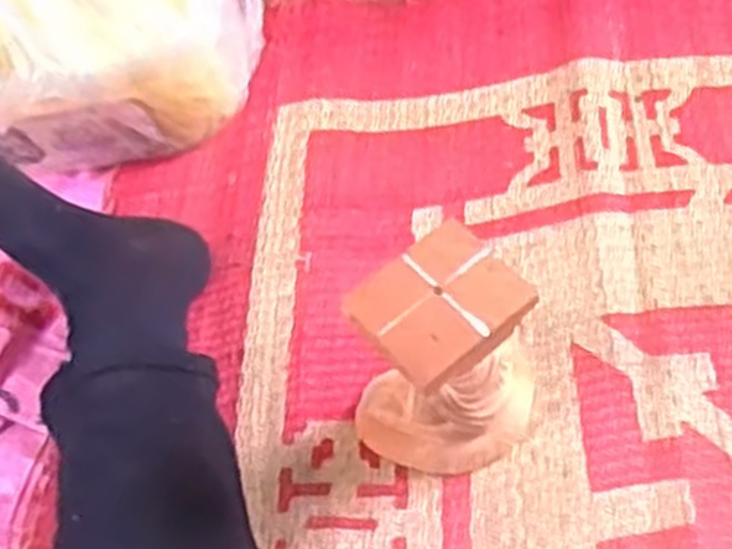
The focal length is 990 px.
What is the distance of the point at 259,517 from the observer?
2.124ft

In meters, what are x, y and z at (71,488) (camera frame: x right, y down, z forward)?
(-0.161, 0.122, 0.618)

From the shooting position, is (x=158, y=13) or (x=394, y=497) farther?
(x=158, y=13)

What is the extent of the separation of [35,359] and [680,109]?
0.504m

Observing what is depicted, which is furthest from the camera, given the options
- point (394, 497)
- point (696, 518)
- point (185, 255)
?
point (185, 255)

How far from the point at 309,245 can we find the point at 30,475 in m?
0.231

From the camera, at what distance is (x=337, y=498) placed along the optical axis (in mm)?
642

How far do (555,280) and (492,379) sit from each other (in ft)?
0.482

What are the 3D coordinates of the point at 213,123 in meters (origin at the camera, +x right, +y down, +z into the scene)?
(-0.114, -0.119, 0.835)

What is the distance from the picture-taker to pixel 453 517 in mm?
621

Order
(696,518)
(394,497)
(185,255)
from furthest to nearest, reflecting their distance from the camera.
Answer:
(185,255), (394,497), (696,518)

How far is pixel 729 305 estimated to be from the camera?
0.655m

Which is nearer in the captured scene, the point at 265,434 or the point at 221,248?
the point at 265,434

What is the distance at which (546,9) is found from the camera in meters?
0.847

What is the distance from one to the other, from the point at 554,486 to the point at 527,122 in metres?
0.308

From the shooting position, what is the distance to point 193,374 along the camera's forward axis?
0.677 meters

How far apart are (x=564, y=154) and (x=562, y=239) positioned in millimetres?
79

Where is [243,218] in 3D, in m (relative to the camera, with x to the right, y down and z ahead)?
(-0.086, -0.042, 0.788)

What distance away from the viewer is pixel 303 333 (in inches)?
27.74

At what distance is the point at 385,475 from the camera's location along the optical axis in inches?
25.35

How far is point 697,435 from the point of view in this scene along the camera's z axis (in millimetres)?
609

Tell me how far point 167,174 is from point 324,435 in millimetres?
271
